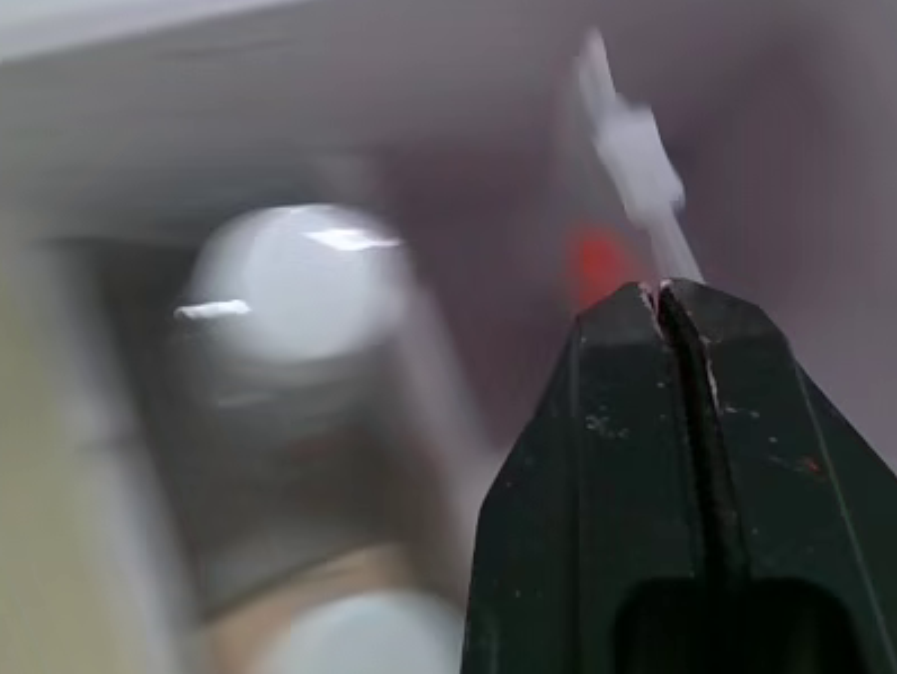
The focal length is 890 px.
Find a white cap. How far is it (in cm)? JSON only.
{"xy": [300, 287], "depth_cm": 11.7}
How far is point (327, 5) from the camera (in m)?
0.122
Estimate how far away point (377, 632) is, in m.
0.106
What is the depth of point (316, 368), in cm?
12.0
